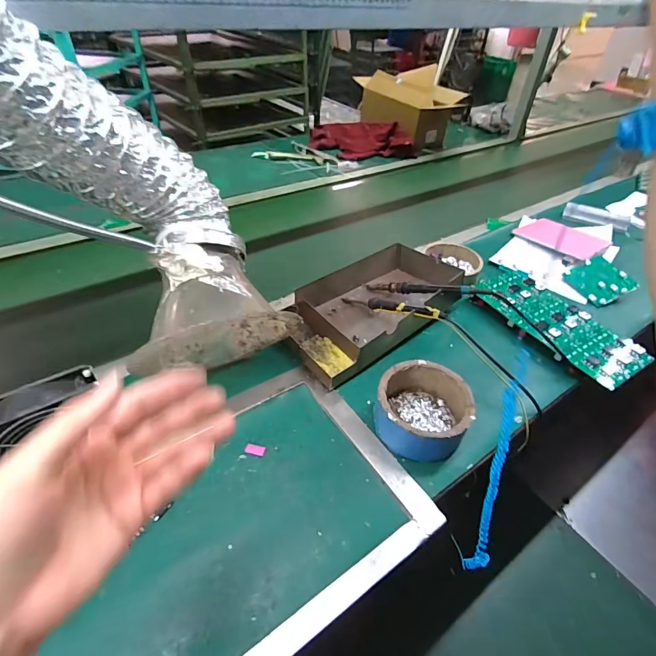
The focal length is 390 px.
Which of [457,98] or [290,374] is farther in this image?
[457,98]

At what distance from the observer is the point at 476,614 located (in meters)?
1.03

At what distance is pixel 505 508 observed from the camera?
1.23m

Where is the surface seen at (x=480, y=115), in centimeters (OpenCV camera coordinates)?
(69.5, -96.3, 172.6)

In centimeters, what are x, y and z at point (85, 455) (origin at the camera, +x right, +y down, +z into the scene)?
(-13.4, 7.0, 22.0)

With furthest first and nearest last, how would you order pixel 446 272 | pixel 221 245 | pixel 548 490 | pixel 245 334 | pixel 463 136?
pixel 463 136
pixel 548 490
pixel 446 272
pixel 245 334
pixel 221 245

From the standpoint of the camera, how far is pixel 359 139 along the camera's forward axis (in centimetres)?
141.1

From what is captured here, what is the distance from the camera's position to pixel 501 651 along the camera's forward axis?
966 millimetres

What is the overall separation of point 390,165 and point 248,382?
1.00 meters

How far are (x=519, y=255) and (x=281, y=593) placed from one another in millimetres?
824

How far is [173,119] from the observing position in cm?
182.1

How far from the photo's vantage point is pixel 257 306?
479 mm

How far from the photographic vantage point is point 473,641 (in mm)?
980

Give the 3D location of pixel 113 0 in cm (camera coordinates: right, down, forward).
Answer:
(-20.8, -32.0, 38.7)

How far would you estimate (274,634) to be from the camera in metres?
0.36

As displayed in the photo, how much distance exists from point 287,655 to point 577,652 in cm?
104.8

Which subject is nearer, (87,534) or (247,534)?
(87,534)

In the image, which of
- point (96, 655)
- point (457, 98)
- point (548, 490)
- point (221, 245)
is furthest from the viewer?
point (457, 98)

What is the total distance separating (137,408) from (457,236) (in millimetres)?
884

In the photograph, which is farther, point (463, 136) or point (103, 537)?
point (463, 136)

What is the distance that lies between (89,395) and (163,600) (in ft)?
0.99

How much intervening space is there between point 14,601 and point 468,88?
6.720 feet

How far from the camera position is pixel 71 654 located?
355mm
